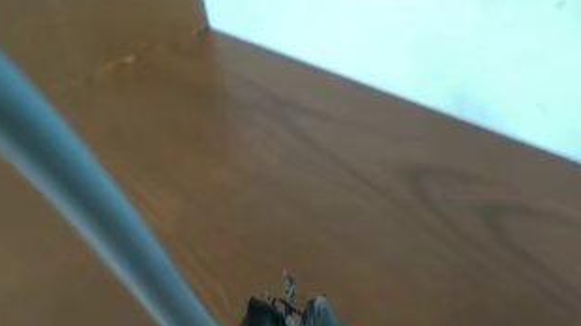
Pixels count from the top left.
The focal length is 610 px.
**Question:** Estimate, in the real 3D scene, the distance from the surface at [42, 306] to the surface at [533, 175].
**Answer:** 432 millimetres.

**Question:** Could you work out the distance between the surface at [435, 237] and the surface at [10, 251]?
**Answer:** 387 millimetres.

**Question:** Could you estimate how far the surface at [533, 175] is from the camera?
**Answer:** 538 millimetres.

